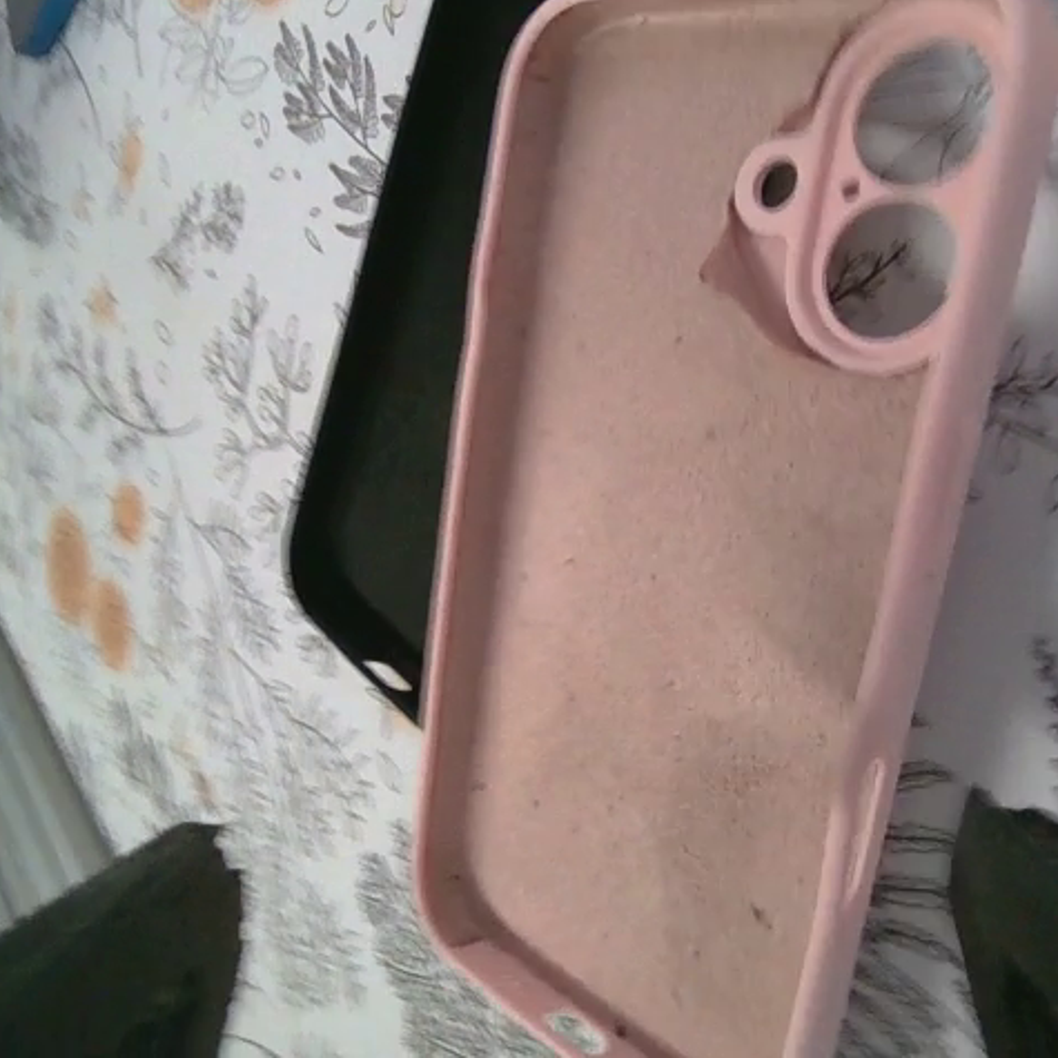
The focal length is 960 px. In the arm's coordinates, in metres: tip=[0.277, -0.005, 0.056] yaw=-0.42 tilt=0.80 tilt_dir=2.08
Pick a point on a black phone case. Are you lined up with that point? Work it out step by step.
Black phone case: pixel (364, 535)
Going straight down, the gripper lands at: (853, 772)
Gap right in the picture ≈ -0.109 m
Gap up in the picture ≈ 0.035 m
Picture right, in the arm's axes = (cos(yaw), sin(yaw)) = (cos(-0.42), sin(-0.42)) = (0.913, -0.408)
Picture up, in the arm's axes = (-sin(yaw), cos(yaw)) = (0.408, 0.913)
Move = gap right * picture right + gap up * picture up = -0.109 * (0.913, -0.408) + 0.035 * (0.408, 0.913) = (-0.085, 0.076) m
New position = tip + move = (0.277, -0.005) + (-0.085, 0.076) = (0.192, 0.071) m
Length of the move = sqrt((-0.085)^2 + 0.076^2) = 0.114 m
Lined up (within 0.02 m)? 0.114 >= 0.02, so no
